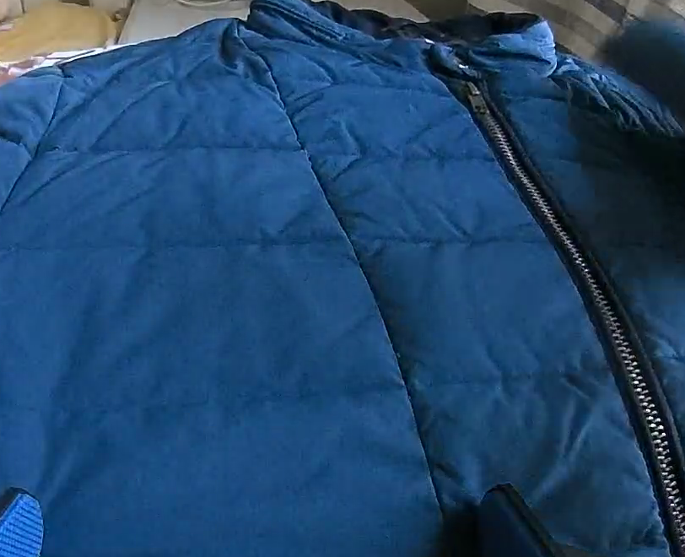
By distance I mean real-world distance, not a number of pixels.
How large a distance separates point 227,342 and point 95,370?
1.34 inches

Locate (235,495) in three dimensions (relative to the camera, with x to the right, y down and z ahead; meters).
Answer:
(-0.022, 0.046, 0.101)

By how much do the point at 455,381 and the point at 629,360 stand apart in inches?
2.59

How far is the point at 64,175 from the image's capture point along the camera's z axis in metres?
0.164

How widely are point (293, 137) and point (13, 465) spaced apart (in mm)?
151

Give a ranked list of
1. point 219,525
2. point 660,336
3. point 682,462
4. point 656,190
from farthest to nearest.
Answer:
point 656,190 → point 660,336 → point 682,462 → point 219,525

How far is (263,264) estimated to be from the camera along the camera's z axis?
0.149 metres

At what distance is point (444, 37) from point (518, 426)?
0.820 ft

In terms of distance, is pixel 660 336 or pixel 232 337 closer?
pixel 232 337

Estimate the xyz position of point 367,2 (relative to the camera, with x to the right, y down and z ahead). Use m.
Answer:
(0.061, -0.501, 0.850)

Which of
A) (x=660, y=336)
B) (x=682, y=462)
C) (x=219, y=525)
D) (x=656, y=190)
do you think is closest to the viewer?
(x=219, y=525)

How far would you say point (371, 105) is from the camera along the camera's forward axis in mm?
222

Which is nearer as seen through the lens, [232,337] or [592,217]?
[232,337]

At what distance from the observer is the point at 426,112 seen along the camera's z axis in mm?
227

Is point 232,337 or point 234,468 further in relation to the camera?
point 232,337

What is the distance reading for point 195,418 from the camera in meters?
0.112

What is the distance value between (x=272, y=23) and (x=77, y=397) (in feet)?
0.766

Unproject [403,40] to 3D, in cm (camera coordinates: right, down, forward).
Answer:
(3.9, -13.7, 27.7)

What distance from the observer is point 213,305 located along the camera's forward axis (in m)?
0.135

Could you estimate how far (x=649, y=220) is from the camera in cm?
20.3

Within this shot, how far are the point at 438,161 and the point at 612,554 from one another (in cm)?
15.3

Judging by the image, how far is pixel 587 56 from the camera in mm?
704

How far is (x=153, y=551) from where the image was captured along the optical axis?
0.091m
